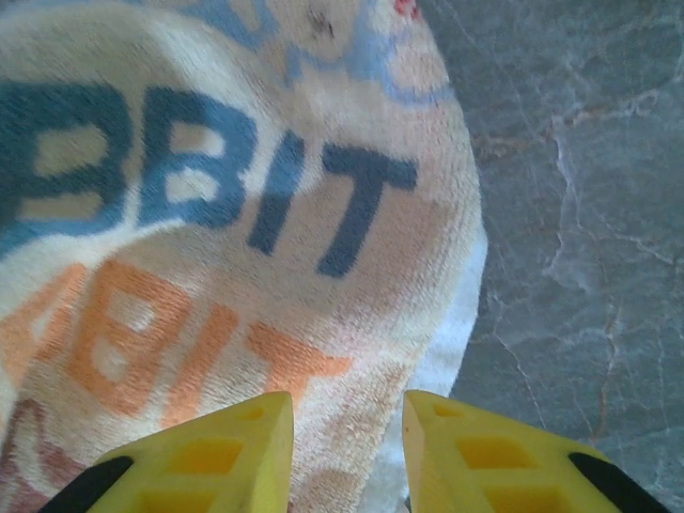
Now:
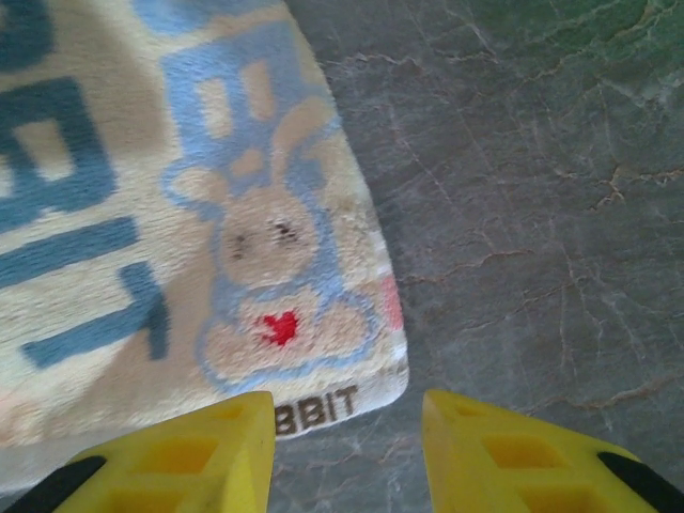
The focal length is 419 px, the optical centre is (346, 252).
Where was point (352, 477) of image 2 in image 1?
out of view
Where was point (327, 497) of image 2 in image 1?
out of view
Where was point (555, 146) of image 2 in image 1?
out of view
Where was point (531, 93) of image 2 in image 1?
out of view
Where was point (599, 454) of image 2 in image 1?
on the gripper
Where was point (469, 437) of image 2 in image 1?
on the gripper
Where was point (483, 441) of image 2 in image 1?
on the gripper
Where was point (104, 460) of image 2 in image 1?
on the gripper
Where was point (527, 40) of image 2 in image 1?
out of view
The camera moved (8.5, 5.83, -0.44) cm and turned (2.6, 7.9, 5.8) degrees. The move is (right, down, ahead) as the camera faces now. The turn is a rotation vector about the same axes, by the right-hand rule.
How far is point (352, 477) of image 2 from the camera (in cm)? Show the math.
Match in image 1: out of view, so can't triangulate
Depth by eye ≈ 13.8 cm
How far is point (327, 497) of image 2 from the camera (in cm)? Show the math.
Match in image 1: out of view, so can't triangulate
Depth by eye ≈ 13.9 cm
